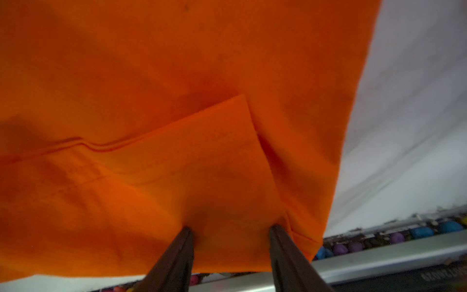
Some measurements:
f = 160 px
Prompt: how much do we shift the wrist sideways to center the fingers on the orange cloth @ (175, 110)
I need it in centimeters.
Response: left: 2.7 centimeters

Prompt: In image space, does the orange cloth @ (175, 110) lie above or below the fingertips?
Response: above

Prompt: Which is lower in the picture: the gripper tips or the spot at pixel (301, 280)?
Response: the spot at pixel (301, 280)

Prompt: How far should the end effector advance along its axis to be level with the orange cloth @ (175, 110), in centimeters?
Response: 1.3 centimeters

